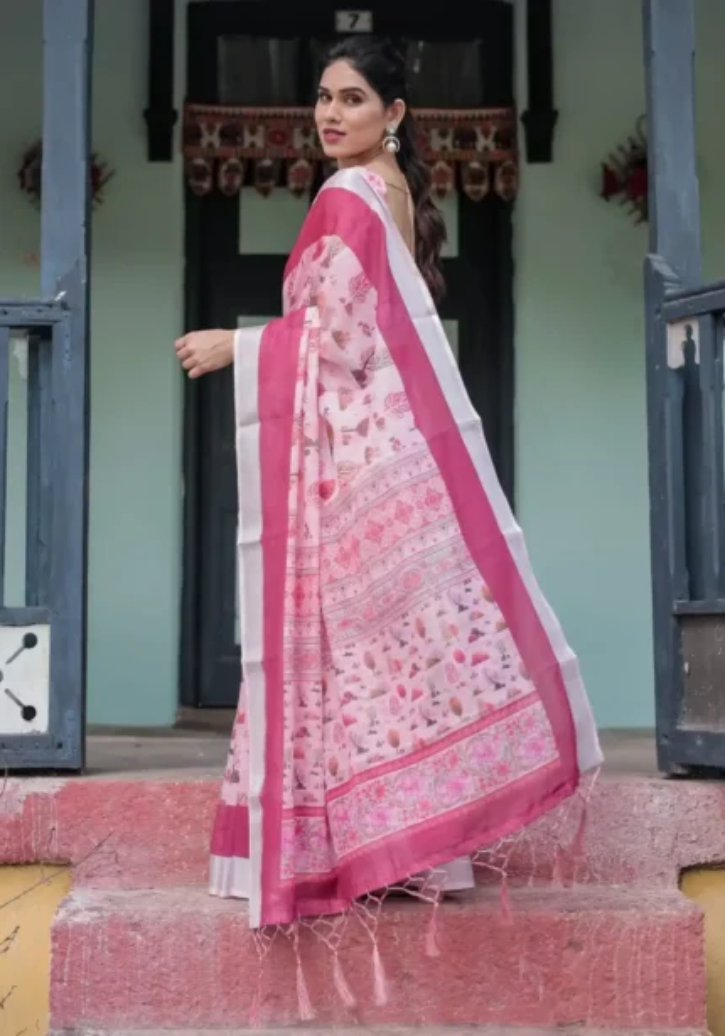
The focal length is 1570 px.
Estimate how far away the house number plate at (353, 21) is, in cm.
631.6
